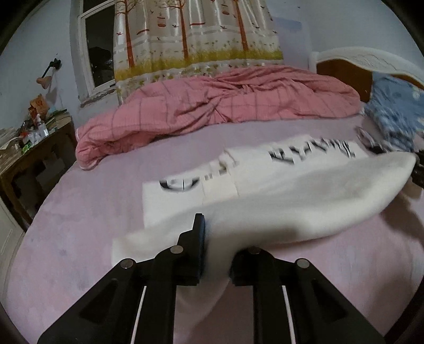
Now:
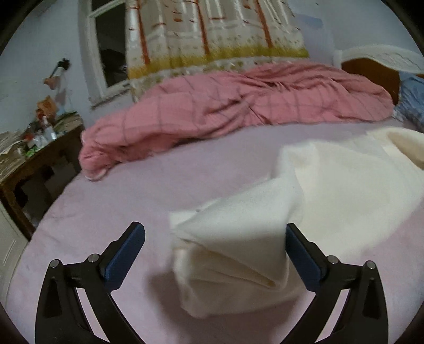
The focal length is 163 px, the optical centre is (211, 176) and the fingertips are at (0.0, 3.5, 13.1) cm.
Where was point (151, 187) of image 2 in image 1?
[132, 172]
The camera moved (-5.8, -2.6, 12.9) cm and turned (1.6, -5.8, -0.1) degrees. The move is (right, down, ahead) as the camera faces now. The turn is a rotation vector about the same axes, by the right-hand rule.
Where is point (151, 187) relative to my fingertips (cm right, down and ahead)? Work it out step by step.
Same point in image 1: (132, 172)
Lens distortion: too large to triangulate
Estimated depth ≈ 34.8 cm
Right of the camera ≈ -13.3 cm
Down from the camera ≈ 2.5 cm
Offset = (right, down, depth) − fingertips = (-13.3, 2.5, 34.8) − (0.0, 3.5, 13.1) = (-13.3, -1.0, 21.7) cm
Would the fingertips close on that exact spot? no
